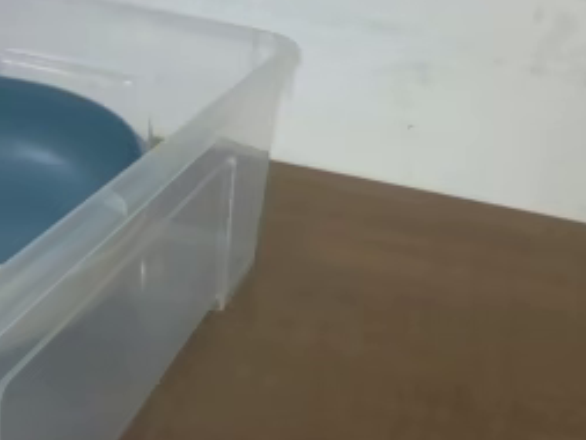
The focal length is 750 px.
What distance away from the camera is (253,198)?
1.479 ft

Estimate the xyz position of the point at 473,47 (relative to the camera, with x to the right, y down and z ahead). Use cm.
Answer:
(13.9, -13.2, 57.1)

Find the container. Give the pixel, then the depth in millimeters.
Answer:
(112, 295), 293 millimeters

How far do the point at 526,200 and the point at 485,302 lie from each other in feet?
0.546

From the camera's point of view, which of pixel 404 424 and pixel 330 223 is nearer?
pixel 404 424

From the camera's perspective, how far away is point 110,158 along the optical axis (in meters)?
0.446

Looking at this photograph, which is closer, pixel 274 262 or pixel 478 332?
pixel 478 332

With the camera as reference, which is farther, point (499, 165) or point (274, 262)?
point (499, 165)

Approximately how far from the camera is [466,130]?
0.597 m

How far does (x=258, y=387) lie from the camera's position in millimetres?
383

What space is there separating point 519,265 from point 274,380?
0.222 metres

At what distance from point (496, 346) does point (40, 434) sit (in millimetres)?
260

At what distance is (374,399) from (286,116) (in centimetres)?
31.5

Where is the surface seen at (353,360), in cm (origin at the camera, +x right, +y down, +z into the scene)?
(3.4, 7.7, 40.9)

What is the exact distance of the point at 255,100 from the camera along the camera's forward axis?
1.286ft

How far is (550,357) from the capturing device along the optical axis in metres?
0.420

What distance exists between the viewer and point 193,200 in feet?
1.147

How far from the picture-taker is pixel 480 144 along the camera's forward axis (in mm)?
598
